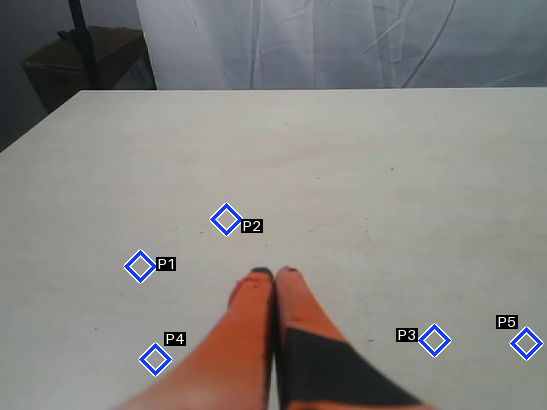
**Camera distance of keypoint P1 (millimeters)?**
370 millimeters

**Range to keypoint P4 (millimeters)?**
295 millimeters

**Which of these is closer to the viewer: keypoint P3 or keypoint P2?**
keypoint P3

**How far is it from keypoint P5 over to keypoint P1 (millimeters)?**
301 millimeters

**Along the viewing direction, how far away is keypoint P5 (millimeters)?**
289 millimeters

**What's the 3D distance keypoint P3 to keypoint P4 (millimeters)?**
194 millimeters

